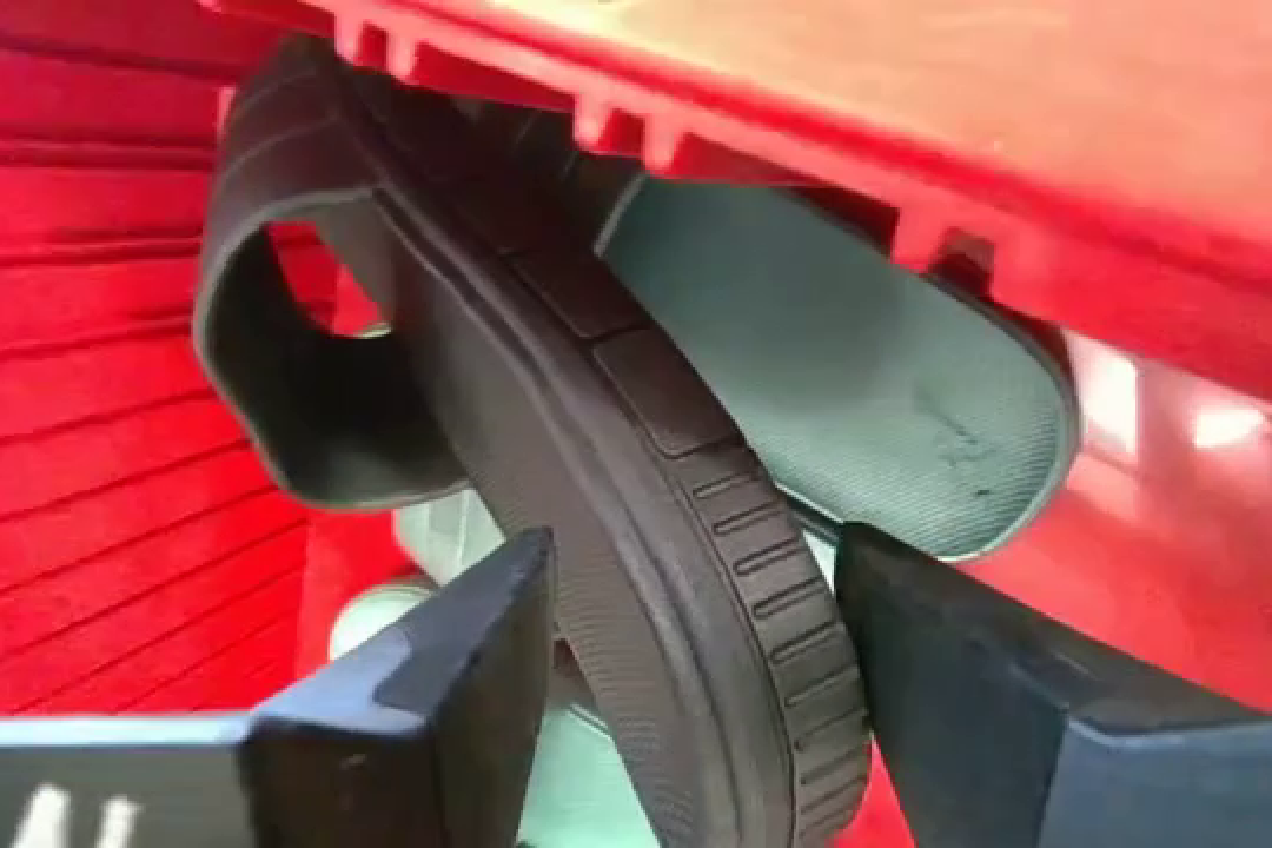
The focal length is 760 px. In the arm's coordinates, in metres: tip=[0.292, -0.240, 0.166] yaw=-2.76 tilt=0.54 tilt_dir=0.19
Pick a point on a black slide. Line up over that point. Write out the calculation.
Black slide: pixel (641, 509)
Where the gripper would land: (707, 555)
Error right in the picture: about -0.001 m
Error up in the picture: about 0.012 m
Picture right, in the arm's axes = (cos(yaw), sin(yaw)) = (cos(-2.76), sin(-2.76)) = (-0.928, -0.372)
Picture up, in the arm's axes = (-sin(yaw), cos(yaw)) = (0.372, -0.928)
Move = error right * picture right + error up * picture up = -0.001 * (-0.928, -0.372) + 0.012 * (0.372, -0.928) = (0.005, -0.011) m
Target = tip + move = (0.292, -0.240) + (0.005, -0.011) = (0.297, -0.251) m
Length of the move = sqrt(0.005^2 + (-0.011)^2) = 0.012 m
Lined up to begin with (within 0.02 m)? 0.012 < 0.02, so yes
